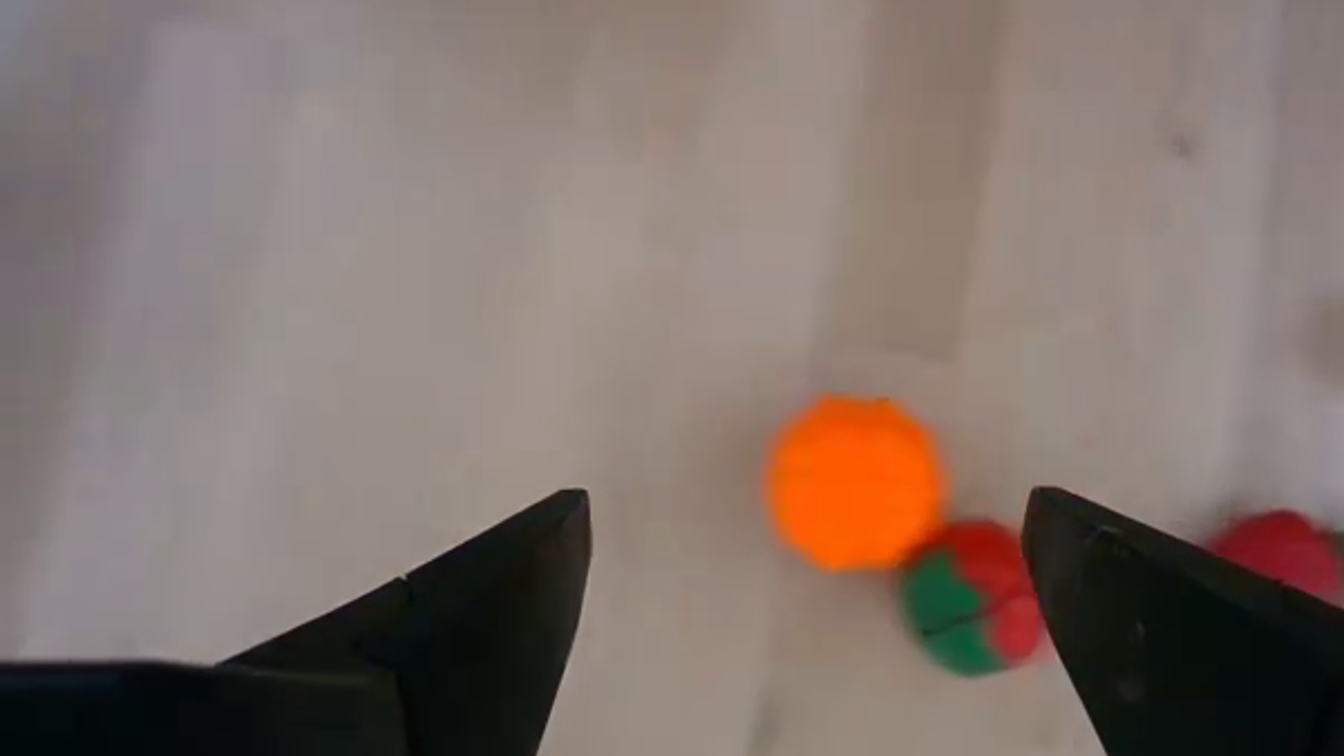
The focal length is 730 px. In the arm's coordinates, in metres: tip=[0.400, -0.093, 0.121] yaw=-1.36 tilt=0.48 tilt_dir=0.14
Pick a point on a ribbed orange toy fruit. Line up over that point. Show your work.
Ribbed orange toy fruit: pixel (857, 477)
Spot straight below the gripper: (743, 504)
Offset right in the image ~ 0.028 m
Offset up in the image ~ 0.007 m
Image right, in the arm's axes = (cos(yaw), sin(yaw)) = (cos(-1.36), sin(-1.36)) = (0.209, -0.978)
Image up, in the arm's axes = (-sin(yaw), cos(yaw)) = (0.978, 0.209)
Move = offset right * image right + offset up * image up = 0.028 * (0.209, -0.978) + 0.007 * (0.978, 0.209) = (0.013, -0.026) m
Goal = tip + move = (0.400, -0.093) + (0.013, -0.026) = (0.413, -0.119) m
Distance to move = sqrt(0.013**2 + (-0.026)**2) = 0.029 m
Lined up before the move (within 0.02 m)? 0.029 >= 0.02, so no
